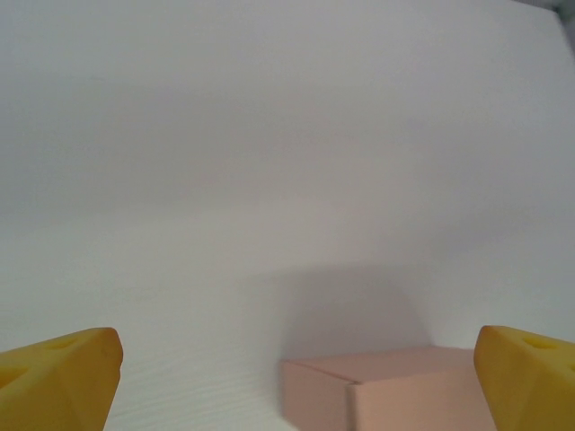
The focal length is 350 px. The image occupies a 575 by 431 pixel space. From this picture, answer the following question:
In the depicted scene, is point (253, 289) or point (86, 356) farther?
point (253, 289)

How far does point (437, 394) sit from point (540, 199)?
15.08 inches

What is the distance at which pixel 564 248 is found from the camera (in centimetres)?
44.2

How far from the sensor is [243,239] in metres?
0.286

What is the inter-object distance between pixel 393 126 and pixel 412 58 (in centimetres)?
11.2

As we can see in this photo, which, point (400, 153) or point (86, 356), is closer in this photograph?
point (86, 356)

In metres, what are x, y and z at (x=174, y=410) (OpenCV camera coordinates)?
(-0.074, 0.131, 0.234)

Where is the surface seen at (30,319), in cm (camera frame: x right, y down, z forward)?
(-15.9, 6.5, 21.9)

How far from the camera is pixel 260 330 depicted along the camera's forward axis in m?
0.271

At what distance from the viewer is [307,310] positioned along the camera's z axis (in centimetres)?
29.0

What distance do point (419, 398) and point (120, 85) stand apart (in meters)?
0.302

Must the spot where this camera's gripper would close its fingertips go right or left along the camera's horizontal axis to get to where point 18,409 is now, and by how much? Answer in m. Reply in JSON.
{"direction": "left", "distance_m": 0.049}

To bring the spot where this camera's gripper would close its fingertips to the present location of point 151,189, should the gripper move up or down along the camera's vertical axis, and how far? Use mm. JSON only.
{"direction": "up", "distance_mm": 54}

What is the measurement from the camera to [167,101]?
0.966ft

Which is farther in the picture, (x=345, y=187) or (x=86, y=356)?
(x=345, y=187)

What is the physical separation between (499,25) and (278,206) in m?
0.487

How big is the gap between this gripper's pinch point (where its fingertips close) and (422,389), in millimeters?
126

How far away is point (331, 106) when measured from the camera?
0.361 meters

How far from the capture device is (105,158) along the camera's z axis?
0.263 meters

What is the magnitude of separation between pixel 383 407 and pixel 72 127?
27.5 cm

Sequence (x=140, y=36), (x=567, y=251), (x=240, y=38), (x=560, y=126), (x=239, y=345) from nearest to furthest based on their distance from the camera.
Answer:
(x=239, y=345) < (x=140, y=36) < (x=240, y=38) < (x=567, y=251) < (x=560, y=126)

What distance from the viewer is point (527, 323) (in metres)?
0.381

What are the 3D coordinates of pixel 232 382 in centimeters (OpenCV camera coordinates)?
(-3.8, 12.1, 25.3)

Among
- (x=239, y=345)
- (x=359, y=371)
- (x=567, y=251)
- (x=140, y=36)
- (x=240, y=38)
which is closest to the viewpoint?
(x=359, y=371)

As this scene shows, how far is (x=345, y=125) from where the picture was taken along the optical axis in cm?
36.1

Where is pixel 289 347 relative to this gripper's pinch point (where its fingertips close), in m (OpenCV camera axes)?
(0.002, 0.069, 0.183)

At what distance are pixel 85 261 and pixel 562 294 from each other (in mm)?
505
